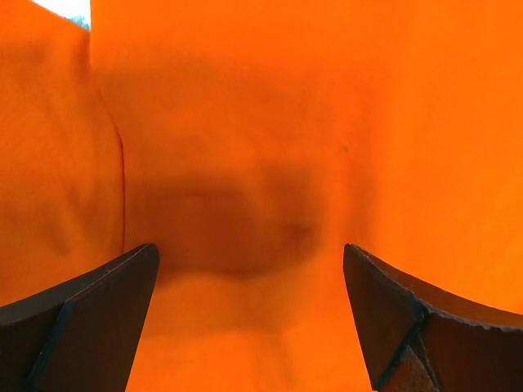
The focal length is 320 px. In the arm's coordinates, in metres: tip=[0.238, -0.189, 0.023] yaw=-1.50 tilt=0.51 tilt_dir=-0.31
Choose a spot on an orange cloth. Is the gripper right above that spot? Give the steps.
Orange cloth: at (248, 136)
Where the gripper would land: (245, 239)
Error right in the image ~ 0.003 m
Error up in the image ~ 0.051 m
Image right, in the arm's axes = (cos(yaw), sin(yaw)) = (cos(-1.50), sin(-1.50)) = (0.071, -0.997)
Image up, in the arm's axes = (-sin(yaw), cos(yaw)) = (0.997, 0.071)
Move = error right * image right + error up * image up = 0.003 * (0.071, -0.997) + 0.051 * (0.997, 0.071) = (0.051, 0.001) m
Goal = tip + move = (0.238, -0.189) + (0.051, 0.001) = (0.289, -0.188) m
Length of the move = sqrt(0.051**2 + 0.001**2) = 0.051 m
Lined up (within 0.02 m)? 0.051 >= 0.02, so no
